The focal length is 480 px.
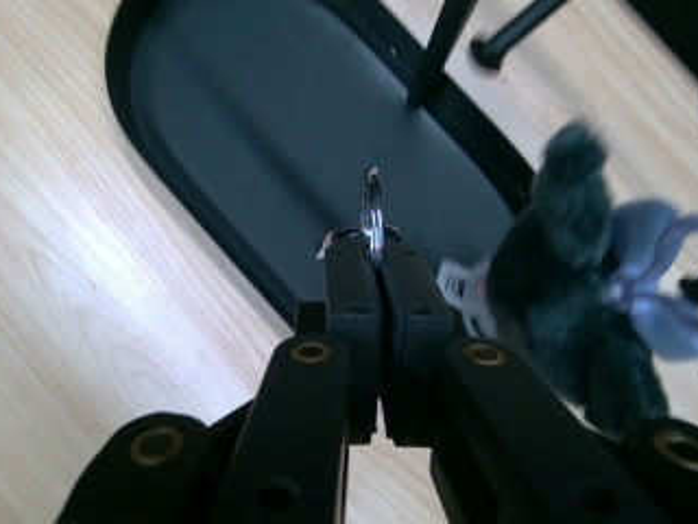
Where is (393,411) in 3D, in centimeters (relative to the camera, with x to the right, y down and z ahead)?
(0.8, 2.6, 8.3)

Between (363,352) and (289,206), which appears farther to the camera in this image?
(289,206)

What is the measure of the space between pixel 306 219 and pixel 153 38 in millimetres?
144

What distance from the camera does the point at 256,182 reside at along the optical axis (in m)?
0.280

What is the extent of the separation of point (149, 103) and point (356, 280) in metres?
0.246

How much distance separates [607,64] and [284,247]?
22.5 centimetres

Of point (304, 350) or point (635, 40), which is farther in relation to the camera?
point (635, 40)

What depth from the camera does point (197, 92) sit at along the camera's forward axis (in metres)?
0.280

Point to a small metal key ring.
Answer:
[371, 219]

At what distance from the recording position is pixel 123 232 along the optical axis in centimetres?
27.8

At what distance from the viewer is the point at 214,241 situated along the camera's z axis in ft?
0.914

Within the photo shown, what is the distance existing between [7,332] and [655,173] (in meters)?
0.400

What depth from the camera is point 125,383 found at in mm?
274

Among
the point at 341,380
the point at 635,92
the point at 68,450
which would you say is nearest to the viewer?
the point at 341,380

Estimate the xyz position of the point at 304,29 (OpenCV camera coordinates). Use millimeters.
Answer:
(-27, -140, 283)

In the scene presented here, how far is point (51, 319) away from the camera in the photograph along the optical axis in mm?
274

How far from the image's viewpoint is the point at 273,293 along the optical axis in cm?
27.8

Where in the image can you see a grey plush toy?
(568, 317)

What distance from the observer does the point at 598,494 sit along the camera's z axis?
0.050 meters
